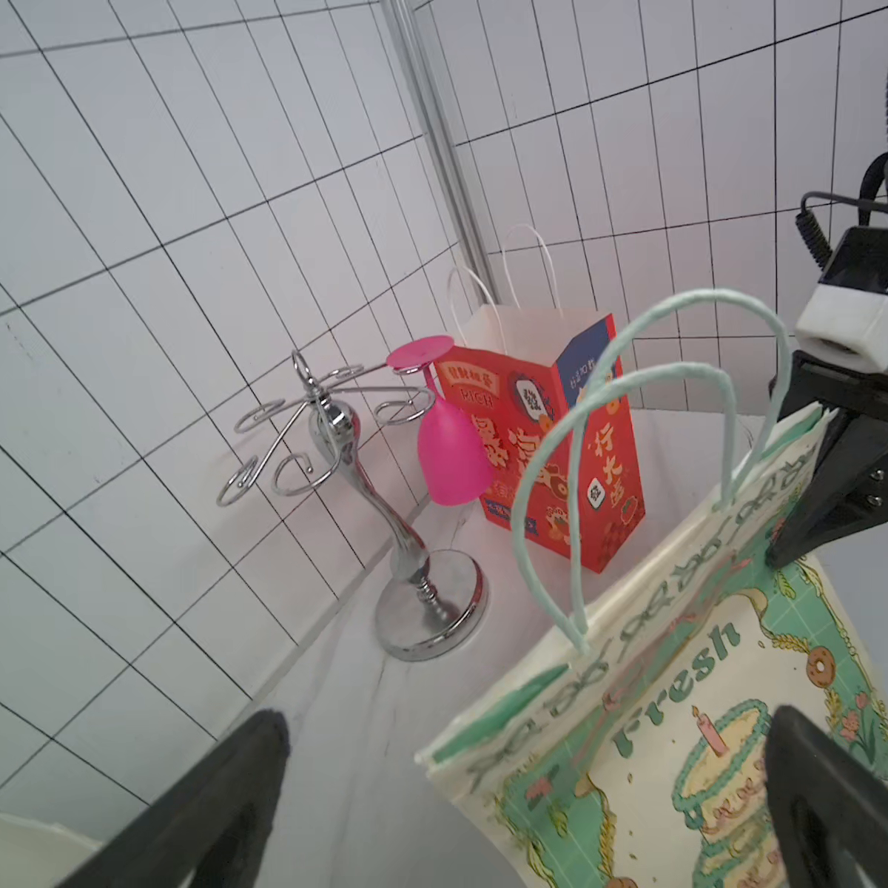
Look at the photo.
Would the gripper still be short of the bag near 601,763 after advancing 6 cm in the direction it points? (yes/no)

yes

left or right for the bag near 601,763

right

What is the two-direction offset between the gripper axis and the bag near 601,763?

right by 4.2 cm, then down by 12.7 cm

